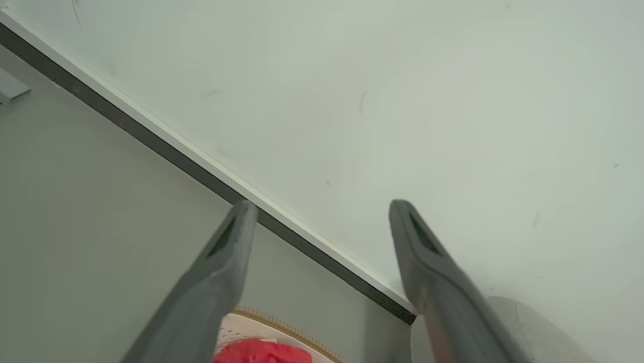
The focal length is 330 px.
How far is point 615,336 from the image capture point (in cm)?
84.2

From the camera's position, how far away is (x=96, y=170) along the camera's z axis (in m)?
0.574

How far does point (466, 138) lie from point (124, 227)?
61.2cm

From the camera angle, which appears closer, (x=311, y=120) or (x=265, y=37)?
(x=265, y=37)

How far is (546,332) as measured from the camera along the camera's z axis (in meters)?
0.592

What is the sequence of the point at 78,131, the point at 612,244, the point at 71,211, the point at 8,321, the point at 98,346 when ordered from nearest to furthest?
the point at 8,321
the point at 98,346
the point at 71,211
the point at 78,131
the point at 612,244

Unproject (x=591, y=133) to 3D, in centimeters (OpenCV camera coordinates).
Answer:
(45.7, -8.1, 55.8)

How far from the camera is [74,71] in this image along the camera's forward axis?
23.31 inches

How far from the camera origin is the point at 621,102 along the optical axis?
52.3 cm

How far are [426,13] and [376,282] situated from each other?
1.974ft

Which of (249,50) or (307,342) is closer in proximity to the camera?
(307,342)

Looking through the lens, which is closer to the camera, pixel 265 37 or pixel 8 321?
pixel 8 321

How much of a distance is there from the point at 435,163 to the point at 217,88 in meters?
0.425

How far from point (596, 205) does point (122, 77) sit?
0.935 metres

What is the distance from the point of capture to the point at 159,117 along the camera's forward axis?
0.644m

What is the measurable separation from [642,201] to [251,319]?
0.739 m

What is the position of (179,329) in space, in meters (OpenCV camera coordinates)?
(-0.029, 0.030, 0.065)

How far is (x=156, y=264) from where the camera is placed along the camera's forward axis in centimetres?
55.1

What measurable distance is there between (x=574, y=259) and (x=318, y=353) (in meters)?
0.608

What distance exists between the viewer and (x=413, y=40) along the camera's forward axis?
0.511 meters

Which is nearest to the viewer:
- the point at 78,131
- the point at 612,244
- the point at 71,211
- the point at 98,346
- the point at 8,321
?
the point at 8,321

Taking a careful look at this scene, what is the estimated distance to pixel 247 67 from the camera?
0.567 m

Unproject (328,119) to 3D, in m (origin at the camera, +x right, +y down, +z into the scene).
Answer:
(0.011, -0.113, 0.604)
